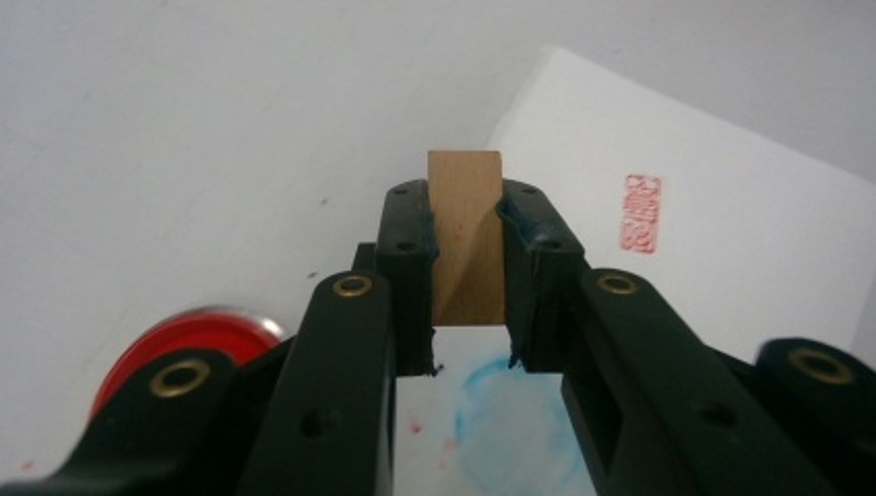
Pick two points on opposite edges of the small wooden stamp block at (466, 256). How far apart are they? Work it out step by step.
Real size ≈ 3.7 cm
Edge pixels: (465, 151), (468, 322)
Size in pixels = sqrt((468 - 465)^2 + (322 - 151)^2) = 171 px
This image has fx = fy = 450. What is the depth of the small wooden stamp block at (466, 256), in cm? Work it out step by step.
Depth = focal length * real size / size in pixels = 450 * 3.7 / 171 = 9.7 cm
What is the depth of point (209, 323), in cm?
16.1
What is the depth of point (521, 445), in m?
0.159
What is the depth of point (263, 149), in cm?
19.6
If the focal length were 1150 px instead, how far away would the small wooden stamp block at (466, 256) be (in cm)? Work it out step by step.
Depth = focal length * real size / size in pixels = 1150 * 3.7 / 171 = 24.9 cm
